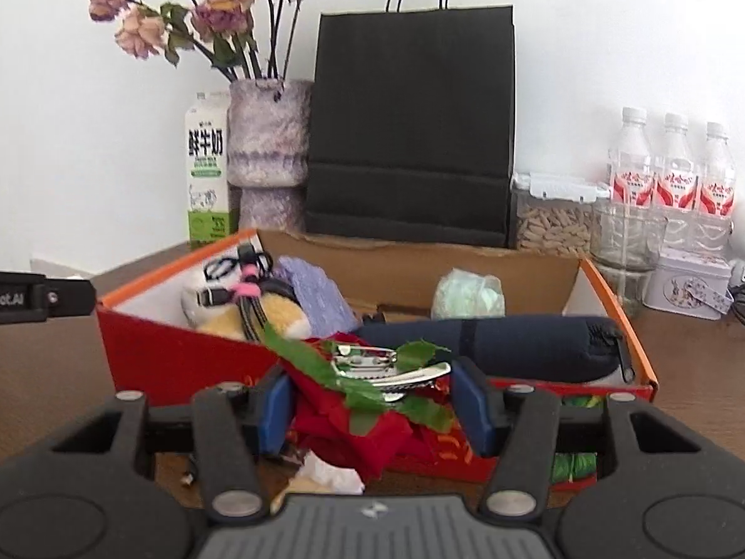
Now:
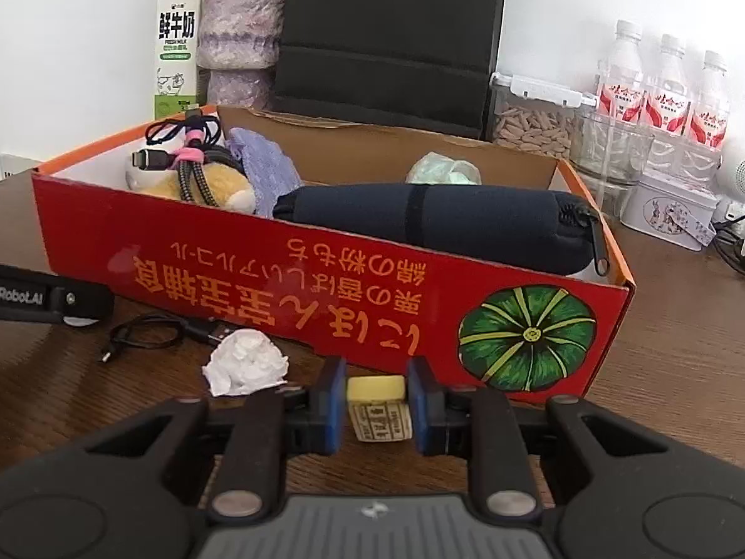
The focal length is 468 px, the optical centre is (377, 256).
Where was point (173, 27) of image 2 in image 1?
[202, 144]
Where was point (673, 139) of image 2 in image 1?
[685, 215]
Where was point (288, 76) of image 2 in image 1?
[318, 193]
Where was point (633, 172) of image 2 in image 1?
[650, 254]
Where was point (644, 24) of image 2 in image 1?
[648, 106]
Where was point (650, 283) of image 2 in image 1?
[673, 361]
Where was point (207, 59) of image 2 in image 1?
[239, 177]
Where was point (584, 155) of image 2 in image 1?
[604, 246]
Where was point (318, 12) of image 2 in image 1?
[342, 129]
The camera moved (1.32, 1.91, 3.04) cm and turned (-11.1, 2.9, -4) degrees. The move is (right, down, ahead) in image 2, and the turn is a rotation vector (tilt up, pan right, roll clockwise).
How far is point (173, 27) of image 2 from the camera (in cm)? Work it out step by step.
Match in image 1: (202, 144)
Lens distortion: too large to triangulate
Depth ≈ 56.8 cm
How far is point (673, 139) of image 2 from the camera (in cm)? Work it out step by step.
Match in image 1: (685, 215)
Lens distortion: too large to triangulate
Depth ≈ 47.4 cm
